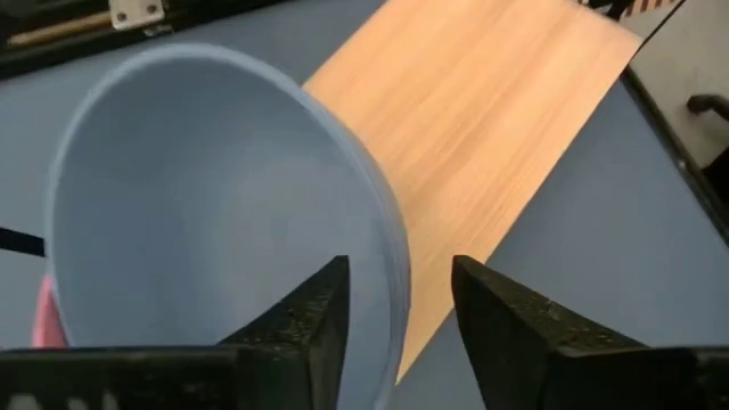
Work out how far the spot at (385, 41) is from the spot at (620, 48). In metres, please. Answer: approx. 0.198 metres
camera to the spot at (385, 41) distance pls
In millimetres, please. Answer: approx. 315 millimetres
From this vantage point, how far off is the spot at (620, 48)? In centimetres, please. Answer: approx. 30.8 centimetres
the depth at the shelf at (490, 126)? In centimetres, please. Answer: approx. 28.6 centimetres
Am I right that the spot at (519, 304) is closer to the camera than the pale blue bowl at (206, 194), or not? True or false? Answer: true
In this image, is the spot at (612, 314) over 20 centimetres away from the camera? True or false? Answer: true
